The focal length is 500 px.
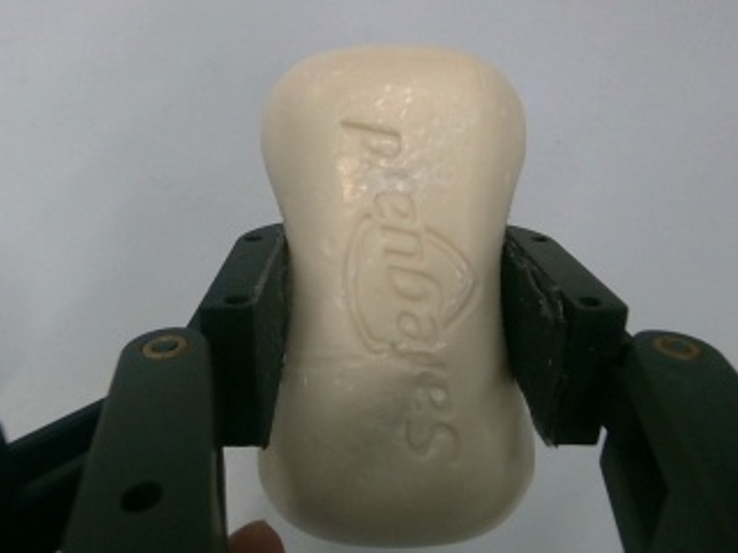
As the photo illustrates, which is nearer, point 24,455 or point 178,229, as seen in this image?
point 24,455

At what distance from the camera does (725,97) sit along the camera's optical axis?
190mm

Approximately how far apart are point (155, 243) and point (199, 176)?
0.092ft

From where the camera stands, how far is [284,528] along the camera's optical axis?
0.158 metres

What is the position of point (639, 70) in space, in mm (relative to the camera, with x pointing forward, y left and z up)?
(190, -103, 78)

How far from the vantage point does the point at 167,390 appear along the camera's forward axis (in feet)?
0.215

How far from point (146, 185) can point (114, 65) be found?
5.0 centimetres

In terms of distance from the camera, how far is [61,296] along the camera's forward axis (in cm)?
16.7

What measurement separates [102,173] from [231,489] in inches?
4.65

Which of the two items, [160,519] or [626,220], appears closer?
[160,519]

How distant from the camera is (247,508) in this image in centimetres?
15.8

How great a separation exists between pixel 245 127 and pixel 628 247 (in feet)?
0.473

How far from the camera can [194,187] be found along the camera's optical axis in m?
0.176

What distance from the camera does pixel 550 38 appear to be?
0.624ft

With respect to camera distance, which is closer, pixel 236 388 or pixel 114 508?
pixel 114 508

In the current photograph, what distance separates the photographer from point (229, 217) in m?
0.174

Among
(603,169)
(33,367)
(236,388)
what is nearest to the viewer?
(236,388)

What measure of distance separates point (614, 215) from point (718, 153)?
4.8 centimetres

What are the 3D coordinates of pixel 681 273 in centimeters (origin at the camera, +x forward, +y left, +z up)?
(17.9, -11.1, 0.1)

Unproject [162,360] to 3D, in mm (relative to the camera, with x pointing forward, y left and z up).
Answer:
(71, 30, -12)

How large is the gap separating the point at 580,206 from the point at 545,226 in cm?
1.5

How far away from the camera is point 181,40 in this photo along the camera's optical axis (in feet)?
0.607

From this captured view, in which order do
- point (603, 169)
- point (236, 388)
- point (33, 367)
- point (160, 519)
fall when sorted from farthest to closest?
point (603, 169) > point (33, 367) > point (236, 388) > point (160, 519)
